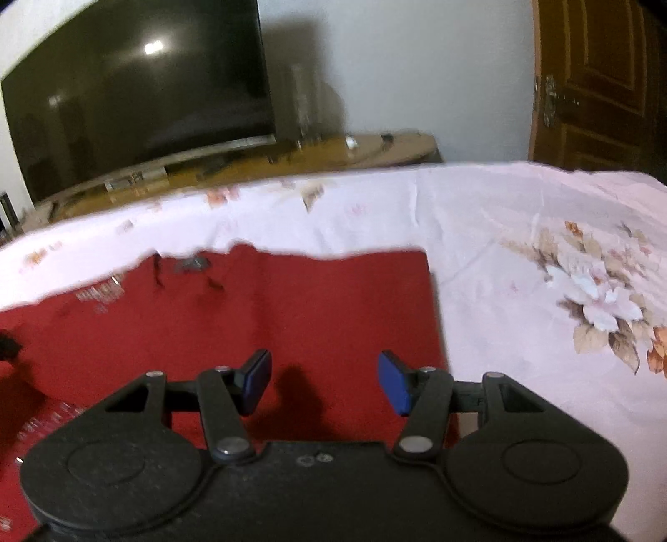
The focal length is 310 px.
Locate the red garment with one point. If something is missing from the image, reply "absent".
column 259, row 317
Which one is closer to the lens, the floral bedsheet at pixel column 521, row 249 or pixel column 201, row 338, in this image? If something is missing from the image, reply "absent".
Going with pixel column 201, row 338.
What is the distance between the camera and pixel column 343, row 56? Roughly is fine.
Roughly 87 cm.
